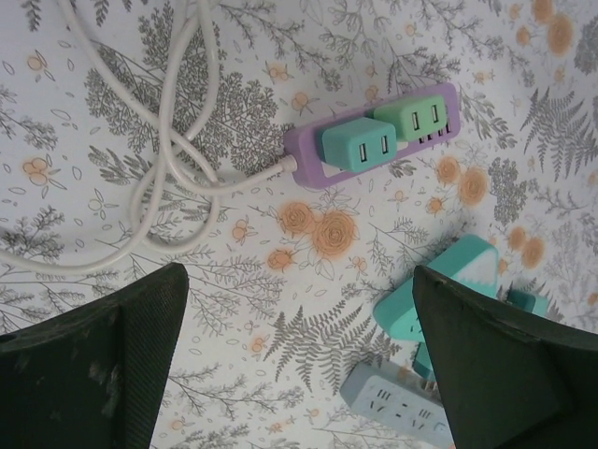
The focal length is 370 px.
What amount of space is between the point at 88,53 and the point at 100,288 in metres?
0.163

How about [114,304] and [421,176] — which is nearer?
[114,304]

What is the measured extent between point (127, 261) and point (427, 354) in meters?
0.318

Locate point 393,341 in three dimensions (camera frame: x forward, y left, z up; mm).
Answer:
(397, -107, -127)

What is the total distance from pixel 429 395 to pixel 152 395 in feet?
1.252

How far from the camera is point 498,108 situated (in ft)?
1.270

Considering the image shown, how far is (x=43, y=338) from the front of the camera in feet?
0.240

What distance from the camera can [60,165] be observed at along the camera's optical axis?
0.804 feet

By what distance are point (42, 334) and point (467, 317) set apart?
0.103 meters

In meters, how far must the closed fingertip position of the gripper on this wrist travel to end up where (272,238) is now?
0.169

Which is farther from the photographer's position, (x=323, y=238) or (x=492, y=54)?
(x=492, y=54)

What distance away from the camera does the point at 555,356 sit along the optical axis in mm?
65

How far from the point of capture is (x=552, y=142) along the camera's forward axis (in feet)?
1.414

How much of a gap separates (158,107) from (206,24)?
6.5cm

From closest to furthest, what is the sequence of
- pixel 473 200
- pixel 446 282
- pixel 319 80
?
pixel 446 282
pixel 319 80
pixel 473 200

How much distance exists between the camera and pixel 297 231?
12.78 inches

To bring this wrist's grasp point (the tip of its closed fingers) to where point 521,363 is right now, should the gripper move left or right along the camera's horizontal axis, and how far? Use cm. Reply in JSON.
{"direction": "right", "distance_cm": 4.5}

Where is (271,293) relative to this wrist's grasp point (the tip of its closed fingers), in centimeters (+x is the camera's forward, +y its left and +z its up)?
(17.8, 2.3, -4.2)

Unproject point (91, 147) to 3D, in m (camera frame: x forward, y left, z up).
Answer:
(0.250, 0.141, 0.054)

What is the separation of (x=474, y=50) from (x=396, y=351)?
322mm

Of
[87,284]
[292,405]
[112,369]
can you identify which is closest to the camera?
[112,369]

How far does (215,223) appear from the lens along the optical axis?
11.57 inches

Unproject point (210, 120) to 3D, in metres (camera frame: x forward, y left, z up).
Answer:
(0.277, 0.064, 0.080)

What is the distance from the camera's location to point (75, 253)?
260 millimetres

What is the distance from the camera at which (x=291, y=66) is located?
29.2 centimetres

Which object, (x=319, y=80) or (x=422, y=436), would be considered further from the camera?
(x=422, y=436)

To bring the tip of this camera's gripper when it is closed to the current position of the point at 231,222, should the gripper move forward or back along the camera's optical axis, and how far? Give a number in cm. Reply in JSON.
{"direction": "forward", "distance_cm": 15.0}
